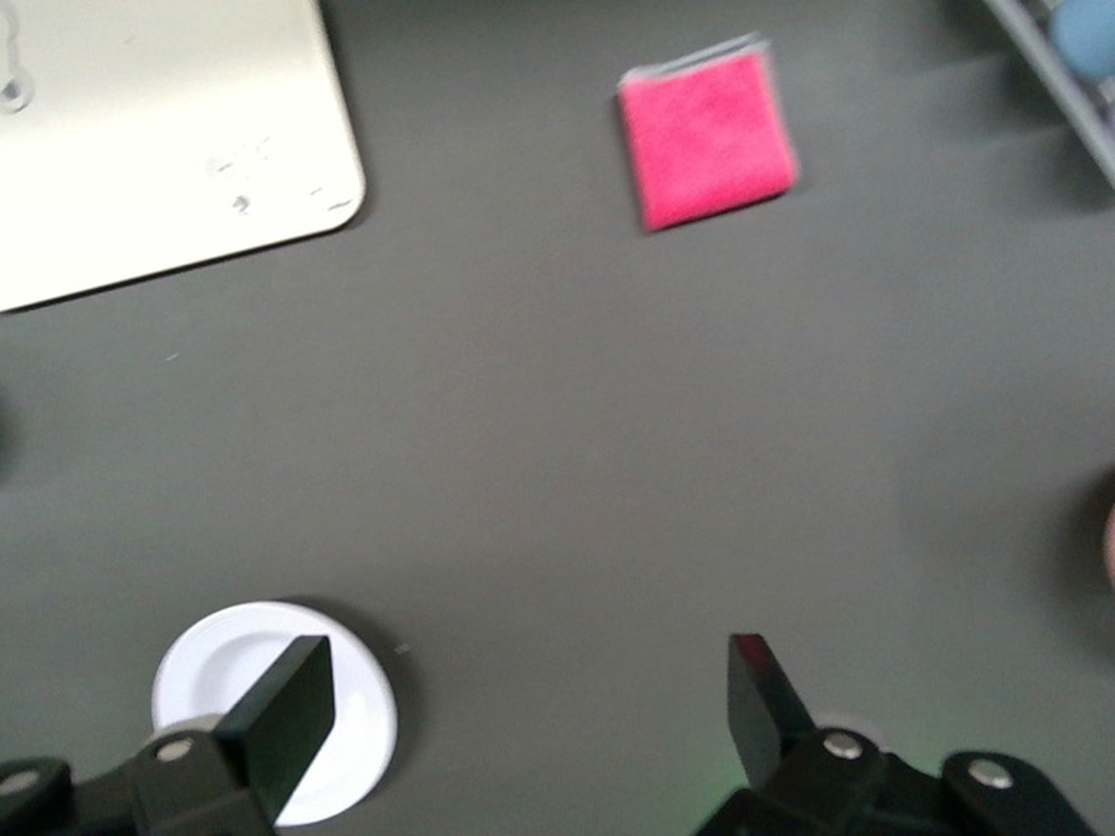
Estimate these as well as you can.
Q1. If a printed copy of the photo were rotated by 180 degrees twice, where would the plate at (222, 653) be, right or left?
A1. left

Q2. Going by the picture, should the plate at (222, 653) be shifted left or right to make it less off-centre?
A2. right

